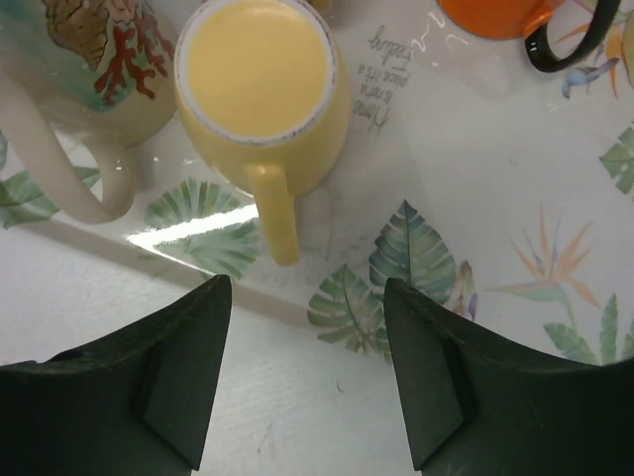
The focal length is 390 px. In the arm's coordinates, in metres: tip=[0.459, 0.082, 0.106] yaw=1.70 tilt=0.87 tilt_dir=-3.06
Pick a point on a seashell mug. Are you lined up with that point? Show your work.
Seashell mug: at (89, 59)
Going straight down, the gripper lands at: (300, 266)
Error right in the image ≈ -0.086 m
Error up in the image ≈ 0.088 m
Image right, in the arm's axes = (cos(yaw), sin(yaw)) = (cos(1.70), sin(1.70)) = (-0.129, 0.992)
Image up, in the arm's axes = (-sin(yaw), cos(yaw)) = (-0.992, -0.129)
Move = error right × image right + error up × image up = -0.086 × (-0.129, 0.992) + 0.088 × (-0.992, -0.129) = (-0.076, -0.097) m
New position = tip + move = (0.459, 0.082) + (-0.076, -0.097) = (0.383, -0.015) m
Distance to move = √((-0.076)² + (-0.097)²) = 0.123 m
Lined up (within 0.02 m)? 0.123 ≥ 0.02, so no
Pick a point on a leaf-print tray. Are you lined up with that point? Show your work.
Leaf-print tray: at (476, 218)
Going straight down, the gripper lands at: (300, 266)
Error right in the image ≈ 0.112 m
Error up in the image ≈ 0.031 m
Image right, in the arm's axes = (cos(yaw), sin(yaw)) = (cos(1.70), sin(1.70)) = (-0.129, 0.992)
Image up, in the arm's axes = (-sin(yaw), cos(yaw)) = (-0.992, -0.129)
Move = error right × image right + error up × image up = 0.112 × (-0.129, 0.992) + 0.031 × (-0.992, -0.129) = (-0.045, 0.107) m
New position = tip + move = (0.459, 0.082) + (-0.045, 0.107) = (0.414, 0.189) m
Distance to move = √((-0.045)² + 0.107²) = 0.116 m
Lined up (within 0.02 m)? 0.116 ≥ 0.02, so no
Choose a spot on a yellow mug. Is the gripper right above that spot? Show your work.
Yellow mug: at (261, 74)
Going straight down, the gripper lands at: (300, 266)
Error right in the image ≈ -0.017 m
Error up in the image ≈ 0.074 m
Image right, in the arm's axes = (cos(yaw), sin(yaw)) = (cos(1.70), sin(1.70)) = (-0.129, 0.992)
Image up, in the arm's axes = (-sin(yaw), cos(yaw)) = (-0.992, -0.129)
Move = error right × image right + error up × image up = -0.017 × (-0.129, 0.992) + 0.074 × (-0.992, -0.129) = (-0.071, -0.026) m
New position = tip + move = (0.459, 0.082) + (-0.071, -0.026) = (0.388, 0.056) m
Distance to move = √((-0.071)² + (-0.026)²) = 0.076 m
Lined up (within 0.02 m)? 0.076 ≥ 0.02, so no
